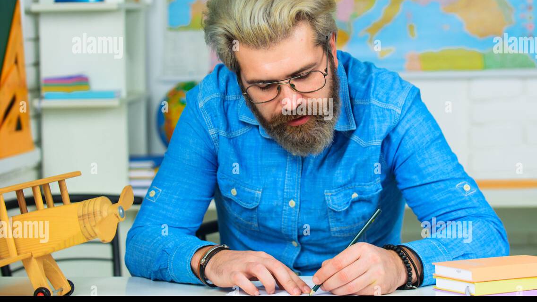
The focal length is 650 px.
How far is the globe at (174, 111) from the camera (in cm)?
253.1
